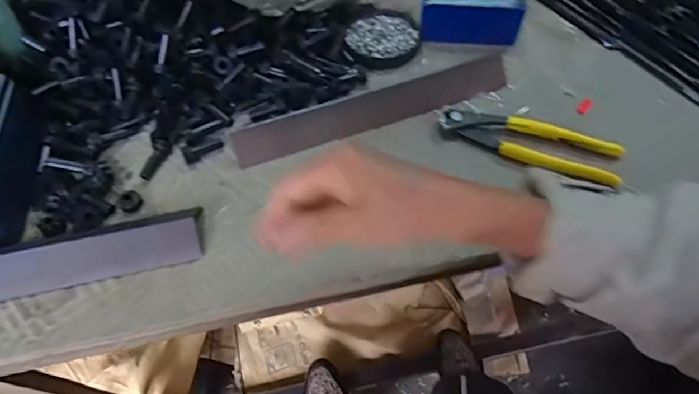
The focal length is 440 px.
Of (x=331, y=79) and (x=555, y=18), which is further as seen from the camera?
(x=555, y=18)

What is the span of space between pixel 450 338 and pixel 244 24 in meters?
0.74

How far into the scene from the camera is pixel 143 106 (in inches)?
16.92

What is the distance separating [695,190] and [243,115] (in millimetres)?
367

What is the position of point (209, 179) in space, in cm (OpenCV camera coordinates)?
(-12.7, -1.6, 40.1)

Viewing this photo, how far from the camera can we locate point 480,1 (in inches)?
19.72

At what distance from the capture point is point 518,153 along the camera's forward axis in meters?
0.40

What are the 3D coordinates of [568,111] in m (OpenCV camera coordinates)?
(0.221, -0.086, 0.441)

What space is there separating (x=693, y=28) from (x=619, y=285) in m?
0.39

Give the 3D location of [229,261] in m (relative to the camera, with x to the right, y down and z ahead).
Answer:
(-0.097, 0.052, 0.357)

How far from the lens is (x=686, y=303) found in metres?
0.25

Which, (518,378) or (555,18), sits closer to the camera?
(555,18)

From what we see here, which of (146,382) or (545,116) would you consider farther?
(146,382)

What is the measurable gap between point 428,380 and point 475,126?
2.792 feet

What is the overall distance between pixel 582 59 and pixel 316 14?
30.5 cm

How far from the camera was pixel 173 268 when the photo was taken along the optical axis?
35.6cm

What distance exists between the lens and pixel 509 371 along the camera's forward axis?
42.24 inches

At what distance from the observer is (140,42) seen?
1.453ft

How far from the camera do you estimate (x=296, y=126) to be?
1.382 ft

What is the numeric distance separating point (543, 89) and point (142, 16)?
41.6 centimetres

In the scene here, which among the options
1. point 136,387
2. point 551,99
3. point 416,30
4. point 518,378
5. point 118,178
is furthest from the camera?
point 518,378

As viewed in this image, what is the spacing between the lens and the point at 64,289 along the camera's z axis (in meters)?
0.35

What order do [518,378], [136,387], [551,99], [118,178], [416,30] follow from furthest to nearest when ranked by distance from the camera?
[518,378]
[136,387]
[416,30]
[551,99]
[118,178]
